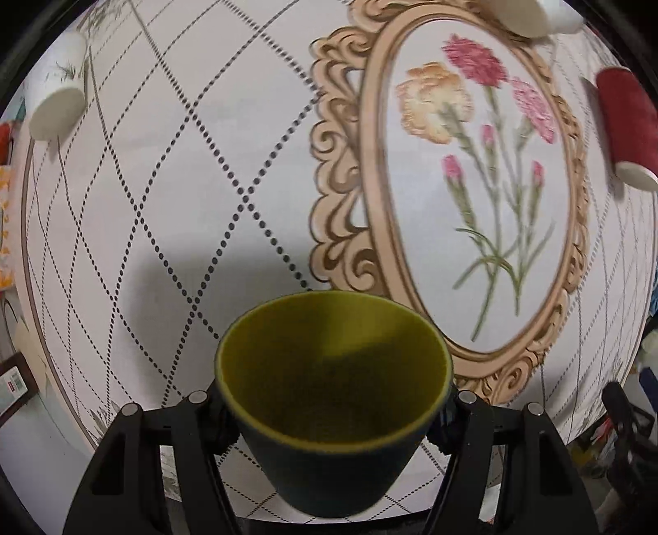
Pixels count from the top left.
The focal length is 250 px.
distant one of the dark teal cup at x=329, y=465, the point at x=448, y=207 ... The point at x=448, y=207
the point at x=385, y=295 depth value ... 12 centimetres
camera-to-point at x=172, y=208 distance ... 10 centimetres
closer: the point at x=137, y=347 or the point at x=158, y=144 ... The point at x=158, y=144
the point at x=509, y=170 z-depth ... 10 centimetres
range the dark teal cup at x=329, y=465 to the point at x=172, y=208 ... 12 centimetres
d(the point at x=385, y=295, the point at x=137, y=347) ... 15 centimetres
